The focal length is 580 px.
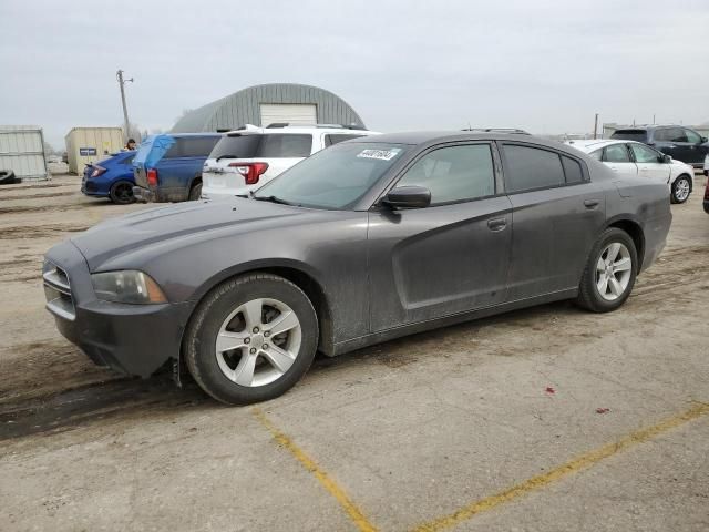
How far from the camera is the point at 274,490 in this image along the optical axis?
2.50 metres

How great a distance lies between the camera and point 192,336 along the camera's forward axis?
10.1 ft

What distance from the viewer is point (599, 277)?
192 inches

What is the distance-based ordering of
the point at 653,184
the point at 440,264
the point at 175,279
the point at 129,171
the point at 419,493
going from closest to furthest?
the point at 419,493
the point at 175,279
the point at 440,264
the point at 653,184
the point at 129,171

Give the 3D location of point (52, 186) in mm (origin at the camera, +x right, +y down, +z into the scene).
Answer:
(-13306, -3491, 25625)

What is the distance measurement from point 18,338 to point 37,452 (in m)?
2.07

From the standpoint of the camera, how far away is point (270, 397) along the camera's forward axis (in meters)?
3.36

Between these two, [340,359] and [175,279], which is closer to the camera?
[175,279]

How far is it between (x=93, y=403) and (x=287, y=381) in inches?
45.0

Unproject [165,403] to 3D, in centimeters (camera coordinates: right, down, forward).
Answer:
(-110, 80, 339)

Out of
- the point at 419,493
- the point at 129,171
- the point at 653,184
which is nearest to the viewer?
the point at 419,493

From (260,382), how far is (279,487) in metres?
0.87

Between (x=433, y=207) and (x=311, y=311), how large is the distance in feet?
3.68

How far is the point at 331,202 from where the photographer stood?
3838mm

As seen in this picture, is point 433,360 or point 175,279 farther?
point 433,360

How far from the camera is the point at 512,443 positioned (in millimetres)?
2869

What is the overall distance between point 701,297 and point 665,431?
9.89 ft

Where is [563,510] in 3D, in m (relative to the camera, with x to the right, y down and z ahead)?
(0.85, 0.99, 2.35)

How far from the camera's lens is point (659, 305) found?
5.21 metres

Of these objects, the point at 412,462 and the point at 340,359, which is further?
the point at 340,359

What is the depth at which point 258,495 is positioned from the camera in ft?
8.08

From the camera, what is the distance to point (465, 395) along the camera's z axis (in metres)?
3.42

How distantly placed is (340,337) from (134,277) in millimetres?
1242
